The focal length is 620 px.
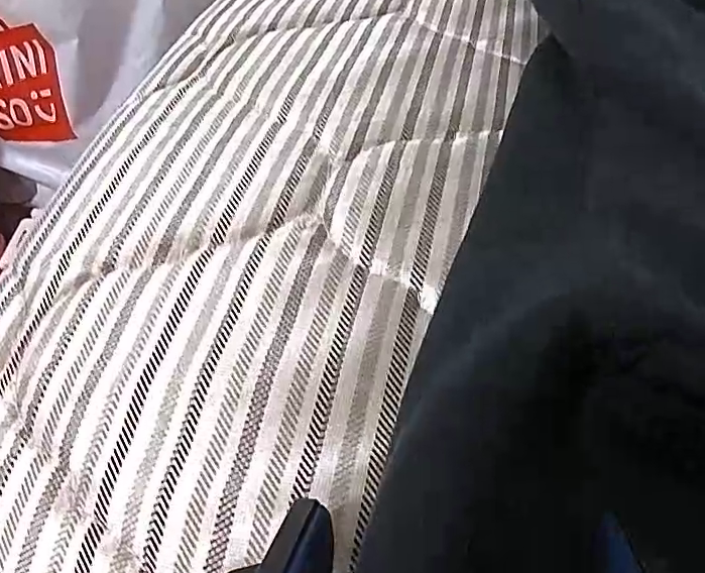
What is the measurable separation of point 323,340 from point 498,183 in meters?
0.073

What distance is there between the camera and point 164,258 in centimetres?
18.8

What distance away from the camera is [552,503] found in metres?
0.129

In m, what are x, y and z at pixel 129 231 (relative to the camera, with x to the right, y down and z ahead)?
(-0.074, -0.019, 0.196)

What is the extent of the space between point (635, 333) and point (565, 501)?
0.048 meters

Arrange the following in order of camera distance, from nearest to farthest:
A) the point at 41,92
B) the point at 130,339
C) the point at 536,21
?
the point at 130,339
the point at 536,21
the point at 41,92

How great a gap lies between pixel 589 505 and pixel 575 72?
0.168 metres

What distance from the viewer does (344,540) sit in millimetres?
131

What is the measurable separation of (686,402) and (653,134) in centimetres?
10.8

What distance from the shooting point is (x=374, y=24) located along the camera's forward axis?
0.282 metres

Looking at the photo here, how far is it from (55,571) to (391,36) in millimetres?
250

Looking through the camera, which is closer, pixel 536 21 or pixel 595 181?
pixel 595 181

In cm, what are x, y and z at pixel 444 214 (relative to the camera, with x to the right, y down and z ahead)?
(2.9, -2.3, 19.7)

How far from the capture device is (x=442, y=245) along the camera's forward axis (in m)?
0.188

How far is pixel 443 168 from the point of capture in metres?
0.211

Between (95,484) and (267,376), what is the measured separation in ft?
0.174

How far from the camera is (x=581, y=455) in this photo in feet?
0.453

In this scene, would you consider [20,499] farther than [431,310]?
No

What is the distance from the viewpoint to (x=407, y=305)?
0.173 metres

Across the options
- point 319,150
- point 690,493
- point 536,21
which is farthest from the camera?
point 536,21

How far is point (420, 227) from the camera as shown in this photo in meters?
0.193

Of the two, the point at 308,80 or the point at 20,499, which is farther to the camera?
the point at 308,80

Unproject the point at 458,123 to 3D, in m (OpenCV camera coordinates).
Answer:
(0.039, -0.063, 0.230)
